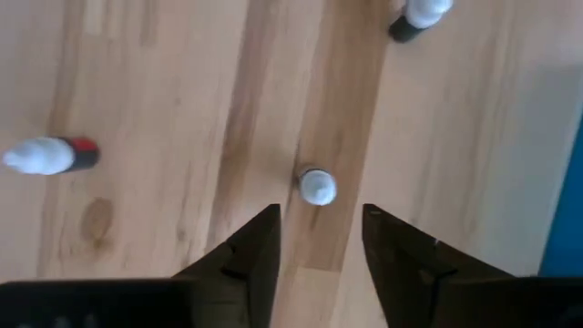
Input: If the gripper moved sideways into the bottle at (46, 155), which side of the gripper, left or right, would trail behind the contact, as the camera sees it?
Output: right
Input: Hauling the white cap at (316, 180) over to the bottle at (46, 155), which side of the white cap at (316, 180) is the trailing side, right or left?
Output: right
